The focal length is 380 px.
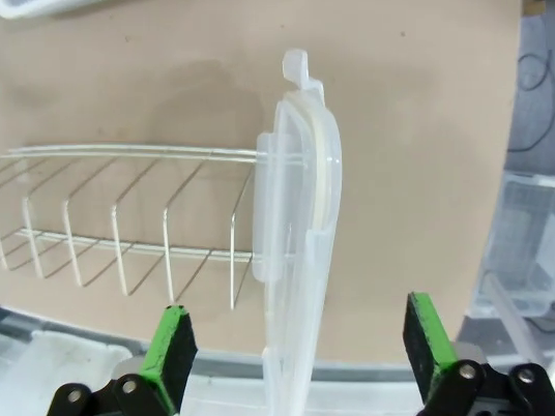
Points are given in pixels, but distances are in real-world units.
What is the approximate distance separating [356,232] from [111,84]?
237mm

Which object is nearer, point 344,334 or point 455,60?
point 455,60

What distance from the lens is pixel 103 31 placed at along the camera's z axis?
263 millimetres

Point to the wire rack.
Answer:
(117, 224)

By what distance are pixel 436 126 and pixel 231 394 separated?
140.9 cm

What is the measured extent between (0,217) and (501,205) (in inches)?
50.70

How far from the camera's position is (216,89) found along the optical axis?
27.4 cm

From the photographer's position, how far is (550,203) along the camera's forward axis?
1060mm

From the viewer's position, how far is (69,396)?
0.08 m

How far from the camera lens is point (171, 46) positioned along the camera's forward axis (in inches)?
10.40

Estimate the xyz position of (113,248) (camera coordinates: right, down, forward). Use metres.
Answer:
(-0.157, 0.038, 0.337)

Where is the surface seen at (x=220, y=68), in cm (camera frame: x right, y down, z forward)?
(-4.3, -10.4, 26.8)

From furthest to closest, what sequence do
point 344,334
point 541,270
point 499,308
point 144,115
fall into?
point 541,270
point 499,308
point 344,334
point 144,115

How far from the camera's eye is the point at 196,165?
0.30 m

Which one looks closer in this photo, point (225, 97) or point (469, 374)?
point (469, 374)

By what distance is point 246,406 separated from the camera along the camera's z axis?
4.371ft

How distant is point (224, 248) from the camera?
12.76 inches

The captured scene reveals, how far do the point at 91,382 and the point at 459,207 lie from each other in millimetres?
1539
